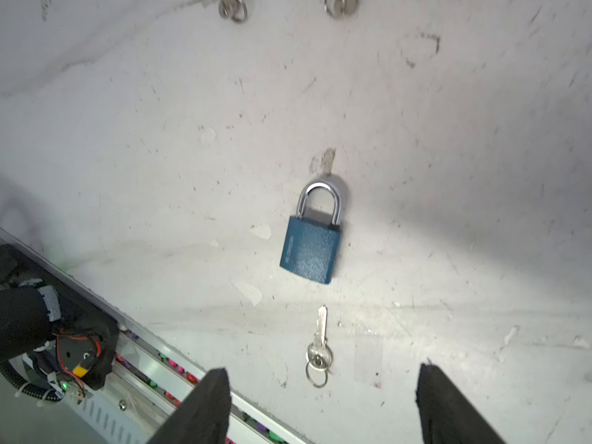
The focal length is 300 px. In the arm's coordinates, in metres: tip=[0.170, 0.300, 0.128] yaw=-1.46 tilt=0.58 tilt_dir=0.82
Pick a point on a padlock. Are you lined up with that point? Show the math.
Padlock: at (312, 242)
Spot straight below the gripper: (384, 283)
Offset right in the image ≈ -0.045 m
Offset up in the image ≈ 0.025 m
Image right, in the arm's axes = (cos(yaw), sin(yaw)) = (cos(-1.46), sin(-1.46)) = (0.111, -0.994)
Image up, in the arm's axes = (-sin(yaw), cos(yaw)) = (0.994, 0.111)
Move = offset right × image right + offset up × image up = -0.045 × (0.111, -0.994) + 0.025 × (0.994, 0.111) = (0.020, 0.048) m
New position = tip + move = (0.170, 0.300) + (0.020, 0.048) = (0.190, 0.348) m
Distance to move = √(0.020² + 0.048²) = 0.052 m
Lined up (within 0.02 m)? 0.052 ≥ 0.02, so no
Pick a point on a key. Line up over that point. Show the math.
Key: at (318, 355)
Spot straight below the gripper: (384, 283)
Offset right in the image ≈ -0.047 m
Offset up in the image ≈ -0.052 m
Image right, in the arm's axes = (cos(yaw), sin(yaw)) = (cos(-1.46), sin(-1.46)) = (0.111, -0.994)
Image up, in the arm's axes = (-sin(yaw), cos(yaw)) = (0.994, 0.111)
Move = offset right × image right + offset up × image up = -0.047 × (0.111, -0.994) + (-0.052) × (0.994, 0.111) = (-0.057, 0.041) m
New position = tip + move = (0.170, 0.300) + (-0.057, 0.041) = (0.113, 0.341) m
Distance to move = √((-0.057)² + 0.041²) = 0.070 m
Lined up before the move (within 0.02 m)? 0.070 ≥ 0.02, so no
